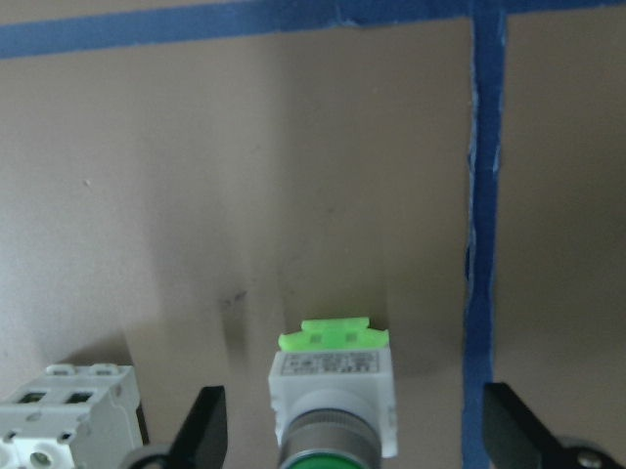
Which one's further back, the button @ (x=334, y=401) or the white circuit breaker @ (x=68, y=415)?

The white circuit breaker

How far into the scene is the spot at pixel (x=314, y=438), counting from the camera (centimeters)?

Approx. 11.1 centimeters

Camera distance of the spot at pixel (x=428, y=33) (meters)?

Approx. 0.132 meters

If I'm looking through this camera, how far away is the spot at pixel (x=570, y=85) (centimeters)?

Approx. 13.3 centimeters

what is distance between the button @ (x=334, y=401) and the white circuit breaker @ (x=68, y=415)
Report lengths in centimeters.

Approx. 8.9 centimeters

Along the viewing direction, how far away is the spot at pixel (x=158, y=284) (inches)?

Approx. 6.5 inches

